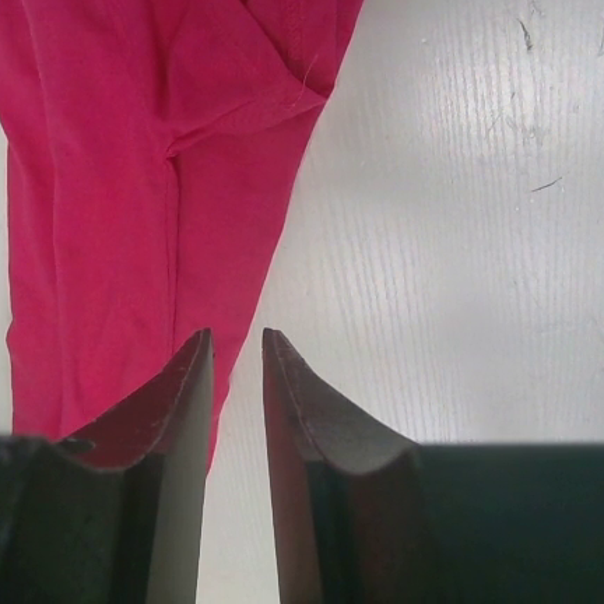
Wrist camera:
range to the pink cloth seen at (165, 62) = 25.4 centimeters
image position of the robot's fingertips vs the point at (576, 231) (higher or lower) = lower
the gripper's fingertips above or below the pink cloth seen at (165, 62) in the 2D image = below
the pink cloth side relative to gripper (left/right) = left
